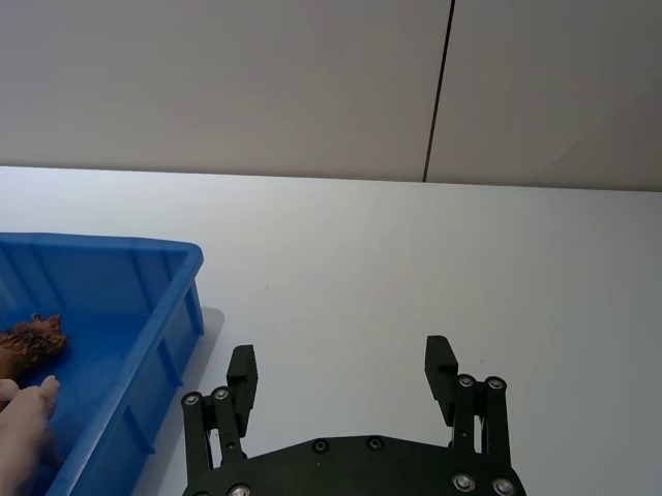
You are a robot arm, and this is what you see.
The estimated depth of the surface at (537,432) from the camera is twenty-six centimetres.
The estimated depth of the surface at (300,240) from the camera is forty-two centimetres.
The estimated depth of the surface at (128,304) from the camera is thirty-two centimetres.
The estimated depth of the surface at (166,24) from the camera is forty-four centimetres.
The estimated depth of the surface at (591,306) from the camera is thirty-five centimetres.
The estimated depth of the surface at (413,196) from the camera is forty-nine centimetres.
Measured point to point, the surface at (166,24) and the surface at (413,196) are thirty-four centimetres apart.
